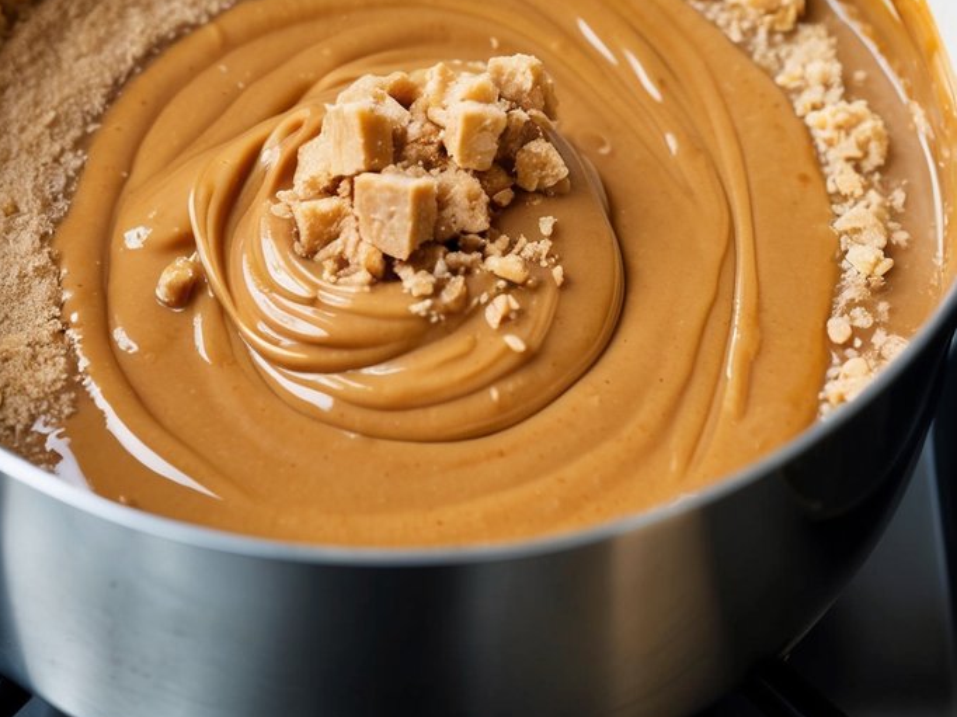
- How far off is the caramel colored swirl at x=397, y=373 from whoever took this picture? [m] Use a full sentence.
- The caramel colored swirl at x=397, y=373 is at a depth of 0.548 m.
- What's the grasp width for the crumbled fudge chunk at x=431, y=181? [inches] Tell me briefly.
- The crumbled fudge chunk at x=431, y=181 is roughly 2.1 in across.
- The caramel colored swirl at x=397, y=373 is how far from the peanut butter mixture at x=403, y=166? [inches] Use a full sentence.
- The estimated distance from the caramel colored swirl at x=397, y=373 to the peanut butter mixture at x=403, y=166 is 1.6 in.
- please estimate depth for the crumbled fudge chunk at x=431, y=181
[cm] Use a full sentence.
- From where the picture was taken, the crumbled fudge chunk at x=431, y=181 is about 54.3 cm away.
